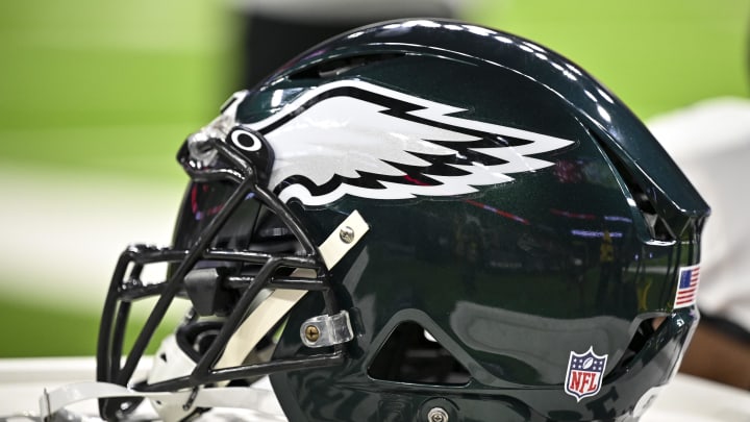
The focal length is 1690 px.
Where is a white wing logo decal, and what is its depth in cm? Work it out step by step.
Location: (389, 146)
Endpoints: (251, 127), (570, 143)
Apparent size = √((570 - 251)² + (143 - 127)²) = 319 px
Actual size ≈ 21.3 cm
Distance = focal length × actual size / apparent size = 1690 × 21.3 / 319 = 112.8 cm
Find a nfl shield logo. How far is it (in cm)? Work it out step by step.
Location: (584, 373)
Endpoints: (576, 400), (593, 346)
Apparent size = √((593 - 576)² + (400 - 346)²) = 57 px
Actual size ≈ 3.7 cm
Distance = focal length × actual size / apparent size = 1690 × 3.7 / 57 = 109.7 cm
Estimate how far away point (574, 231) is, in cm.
110.3
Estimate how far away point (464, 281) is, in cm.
111.1
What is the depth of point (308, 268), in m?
1.133
